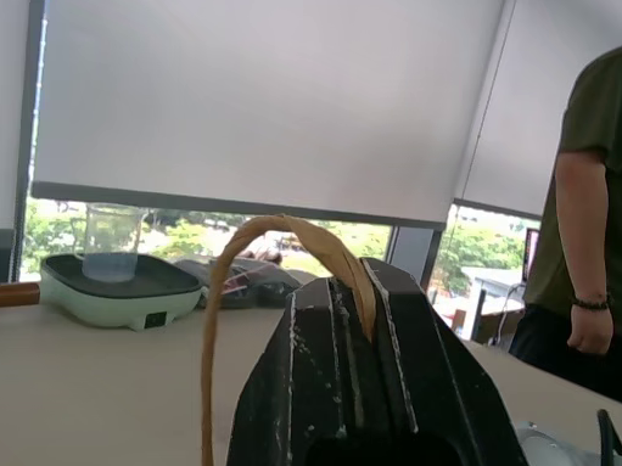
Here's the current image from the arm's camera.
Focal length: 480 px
Query: How far from the point at 72,22 is the point at 565,164 in inches?
Result: 37 inches
Query: Give me the depth of the point at 72,22. Report lengths in inches.
Result: 30 inches
Query: distance from camera to the point at 56,56 in inches?
Result: 30 inches
Query: which one closer to camera, the point at 3,205 or the point at 153,179?
Result: The point at 3,205
Query: Checking: how far is the point at 66,319 from my camera right now in inches?
Result: 22 inches
Query: Determine the distance from the point at 56,56 to the point at 66,319. Report lengths in inches.
Result: 17 inches
